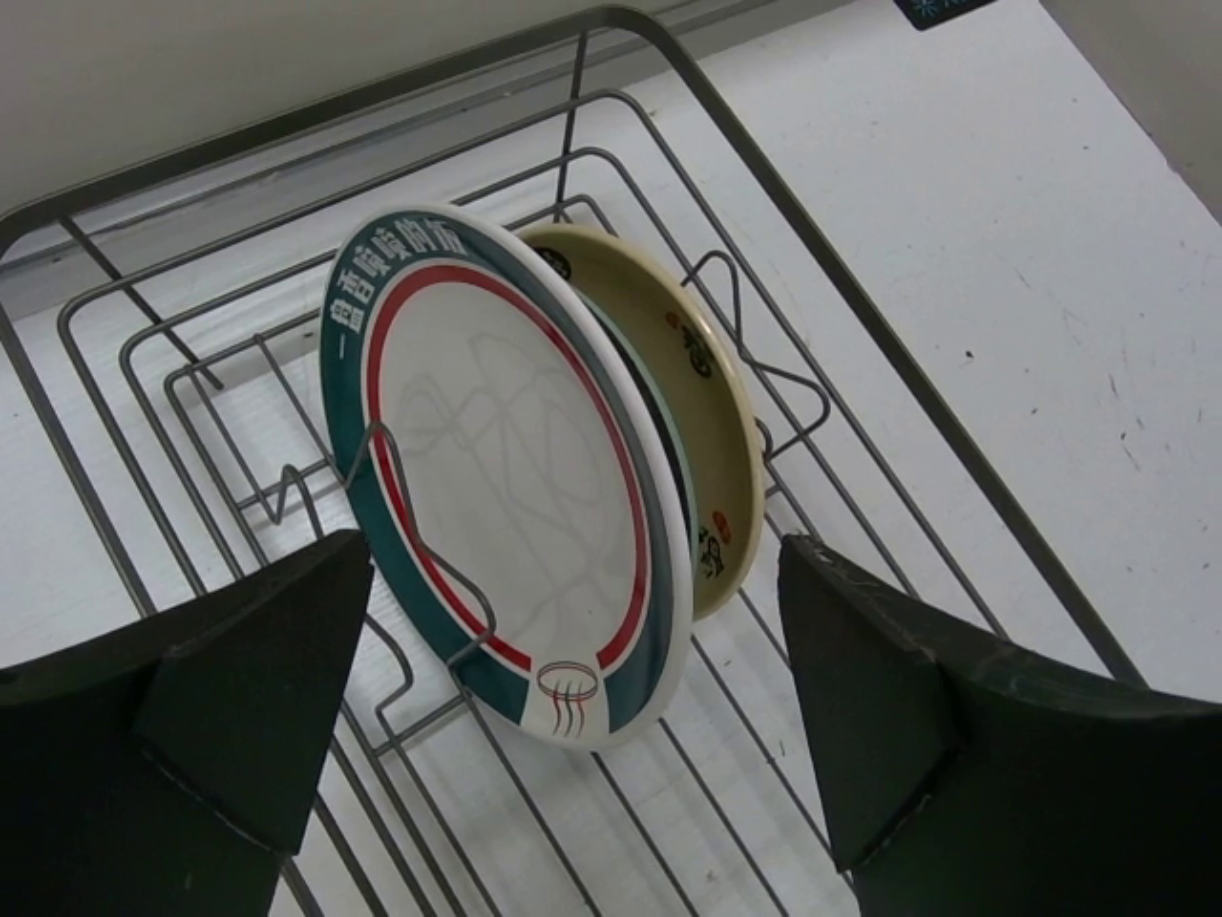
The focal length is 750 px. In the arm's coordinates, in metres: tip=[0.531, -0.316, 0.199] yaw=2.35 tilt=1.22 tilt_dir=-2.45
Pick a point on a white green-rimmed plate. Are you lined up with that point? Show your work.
White green-rimmed plate: at (455, 342)
Spot straight below the gripper: (499, 625)
Offset right in the picture ~ -0.024 m
Offset up in the picture ~ 0.080 m
Picture right, in the arm's axes = (cos(yaw), sin(yaw)) = (cos(2.35), sin(2.35)) = (-0.703, 0.711)
Picture up, in the arm's axes = (-sin(yaw), cos(yaw)) = (-0.711, -0.703)
Move = offset right * picture right + offset up * picture up = -0.024 * (-0.703, 0.711) + 0.080 * (-0.711, -0.703) = (-0.040, -0.073) m
New position = tip + move = (0.531, -0.316) + (-0.040, -0.073) = (0.491, -0.389) m
Length of the move = sqrt((-0.040)**2 + (-0.073)**2) = 0.083 m
Lined up (within 0.02 m)? 0.083 >= 0.02, so no
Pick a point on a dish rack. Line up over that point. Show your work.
Dish rack: at (694, 820)
Spot straight below the gripper: (499, 625)
Offset right in the picture ~ 0.092 m
Offset up in the picture ~ -0.073 m
Picture right, in the arm's axes = (cos(yaw), sin(yaw)) = (cos(2.35), sin(2.35)) = (-0.703, 0.711)
Picture up, in the arm's axes = (-sin(yaw), cos(yaw)) = (-0.711, -0.703)
Move = offset right * picture right + offset up * picture up = 0.092 * (-0.703, 0.711) + (-0.073) * (-0.711, -0.703) = (-0.013, 0.117) m
New position = tip + move = (0.531, -0.316) + (-0.013, 0.117) = (0.518, -0.199) m
Length of the move = sqrt((-0.013)**2 + 0.117**2) = 0.118 m
Lined up already (within 0.02 m)? 0.118 >= 0.02, so no
